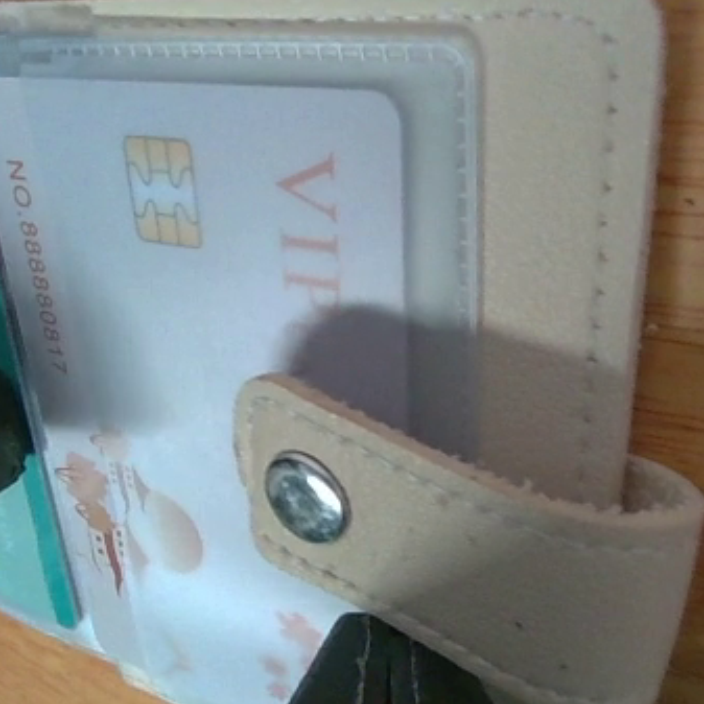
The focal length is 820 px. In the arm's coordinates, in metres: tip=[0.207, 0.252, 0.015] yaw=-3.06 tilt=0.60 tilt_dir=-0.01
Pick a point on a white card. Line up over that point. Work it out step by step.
White card: pixel (184, 224)
Going straight down, the gripper lands at: (420, 623)
Error right in the image ~ -0.021 m
Error up in the image ~ 0.049 m
Image right, in the arm's axes = (cos(yaw), sin(yaw)) = (cos(-3.06), sin(-3.06)) = (-0.997, -0.082)
Image up, in the arm's axes = (-sin(yaw), cos(yaw)) = (0.082, -0.997)
Move = error right * image right + error up * image up = -0.021 * (-0.997, -0.082) + 0.049 * (0.082, -0.997) = (0.025, -0.047) m
New position = tip + move = (0.207, 0.252) + (0.025, -0.047) = (0.232, 0.205) m
Distance to move = sqrt(0.025**2 + (-0.047)**2) = 0.053 m
Lined up before moving (within 0.02 m)? 0.053 >= 0.02, so no
